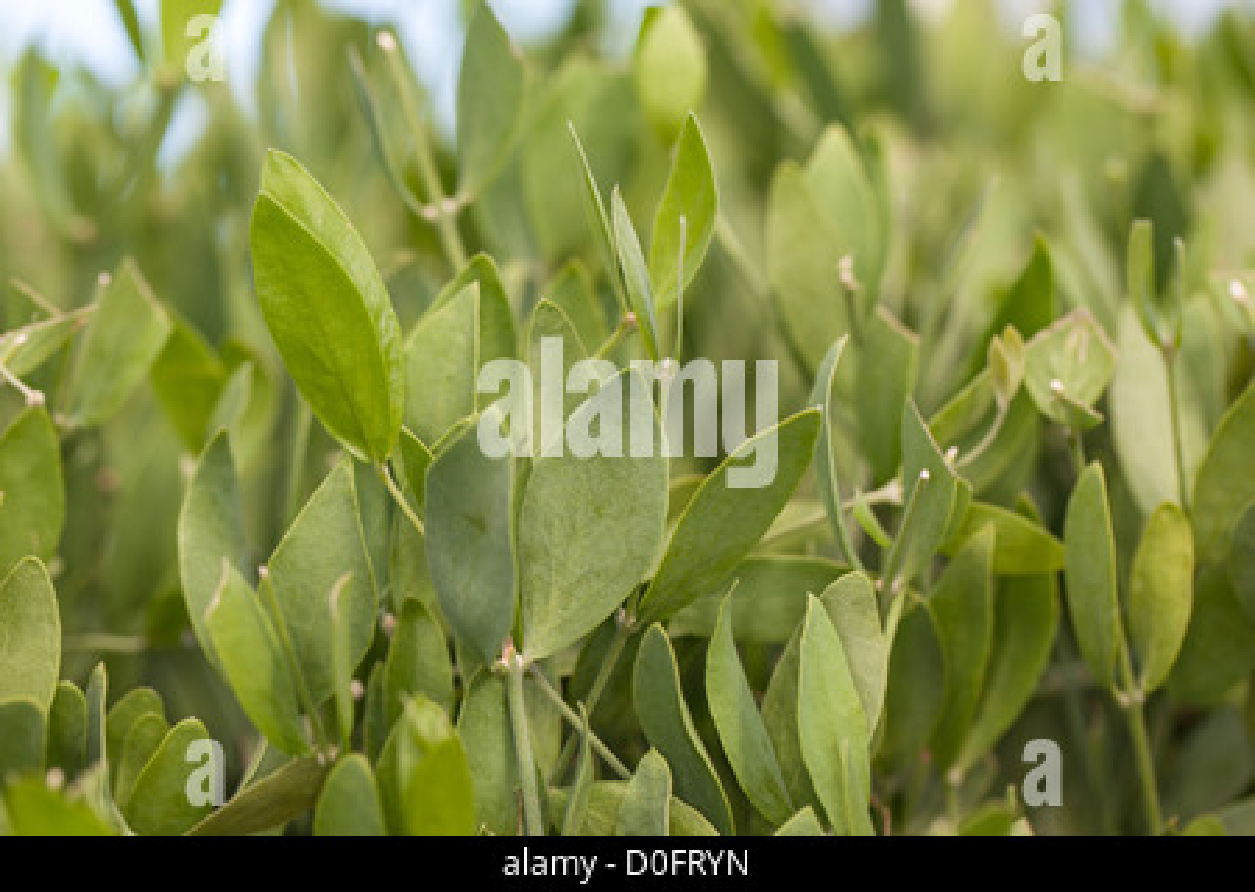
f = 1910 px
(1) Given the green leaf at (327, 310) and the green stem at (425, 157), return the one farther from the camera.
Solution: green stem
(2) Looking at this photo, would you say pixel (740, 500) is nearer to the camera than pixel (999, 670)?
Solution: yes
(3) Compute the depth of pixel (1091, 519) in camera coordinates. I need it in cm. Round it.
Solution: 23
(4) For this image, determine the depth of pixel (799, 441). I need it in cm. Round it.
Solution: 22
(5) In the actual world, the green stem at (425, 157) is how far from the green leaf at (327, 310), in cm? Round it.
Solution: 5
